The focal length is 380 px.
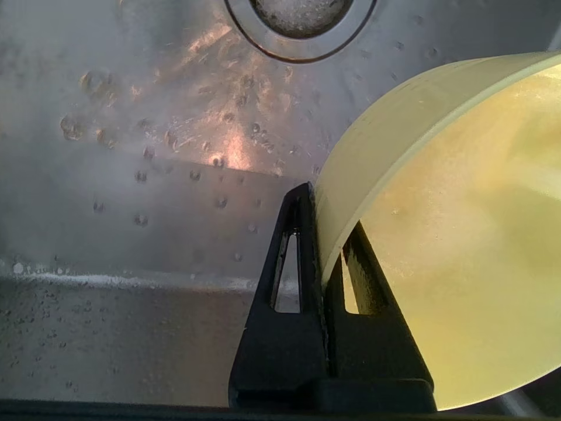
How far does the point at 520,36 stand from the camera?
34.9cm

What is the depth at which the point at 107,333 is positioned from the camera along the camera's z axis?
288mm

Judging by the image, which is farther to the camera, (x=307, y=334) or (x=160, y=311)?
(x=160, y=311)

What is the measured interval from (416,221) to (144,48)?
228 millimetres

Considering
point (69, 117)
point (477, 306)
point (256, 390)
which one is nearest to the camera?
point (256, 390)

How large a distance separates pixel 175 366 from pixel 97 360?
5.4 centimetres

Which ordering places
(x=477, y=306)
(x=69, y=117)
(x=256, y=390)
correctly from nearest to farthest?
(x=256, y=390) < (x=477, y=306) < (x=69, y=117)

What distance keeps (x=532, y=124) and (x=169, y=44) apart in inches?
9.44

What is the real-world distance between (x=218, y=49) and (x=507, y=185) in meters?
0.223

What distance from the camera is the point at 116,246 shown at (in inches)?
12.87

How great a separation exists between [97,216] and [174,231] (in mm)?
63

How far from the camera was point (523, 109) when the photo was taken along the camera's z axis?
0.133 m

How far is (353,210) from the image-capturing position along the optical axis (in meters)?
0.089

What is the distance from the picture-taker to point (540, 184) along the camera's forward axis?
148 millimetres

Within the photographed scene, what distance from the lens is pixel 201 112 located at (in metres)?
0.307

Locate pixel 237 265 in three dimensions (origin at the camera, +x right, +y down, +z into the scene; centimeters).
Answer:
(-4.0, 5.1, 35.9)

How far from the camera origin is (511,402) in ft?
1.073

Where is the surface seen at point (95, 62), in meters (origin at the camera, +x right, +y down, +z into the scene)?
(-0.131, -0.105, 0.272)

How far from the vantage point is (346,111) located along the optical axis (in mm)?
341

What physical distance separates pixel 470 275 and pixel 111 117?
262mm

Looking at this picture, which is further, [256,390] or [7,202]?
[7,202]

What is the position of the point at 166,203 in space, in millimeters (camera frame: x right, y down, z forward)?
(-97, -7, 328)

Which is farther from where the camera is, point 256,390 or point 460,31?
point 460,31
